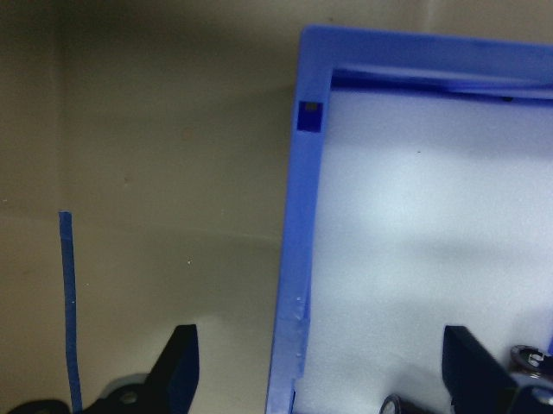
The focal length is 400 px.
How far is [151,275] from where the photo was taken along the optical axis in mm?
306

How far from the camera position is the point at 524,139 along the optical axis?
9.66 inches

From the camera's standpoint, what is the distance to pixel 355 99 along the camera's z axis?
9.80 inches

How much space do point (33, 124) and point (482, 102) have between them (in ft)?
0.986

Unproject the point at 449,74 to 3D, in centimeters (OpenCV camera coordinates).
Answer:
(5.5, -4.3, 12.9)

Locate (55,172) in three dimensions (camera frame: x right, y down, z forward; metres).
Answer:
(-0.163, -0.025, 0.290)

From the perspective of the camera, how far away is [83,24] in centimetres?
26.2

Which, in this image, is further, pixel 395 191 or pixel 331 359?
pixel 331 359

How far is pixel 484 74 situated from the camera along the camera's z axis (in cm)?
12.8

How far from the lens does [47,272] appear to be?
30.7 centimetres

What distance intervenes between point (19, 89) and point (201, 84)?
0.129 meters

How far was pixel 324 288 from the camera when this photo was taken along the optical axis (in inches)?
11.02

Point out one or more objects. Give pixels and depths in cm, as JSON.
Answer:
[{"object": "white foam", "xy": [433, 224], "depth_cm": 26.2}]

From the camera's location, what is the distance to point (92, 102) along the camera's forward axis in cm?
27.6

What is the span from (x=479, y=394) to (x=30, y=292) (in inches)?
12.67

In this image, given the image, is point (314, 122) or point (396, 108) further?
point (396, 108)

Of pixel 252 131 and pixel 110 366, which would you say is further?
pixel 110 366

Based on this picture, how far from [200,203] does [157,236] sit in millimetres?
41
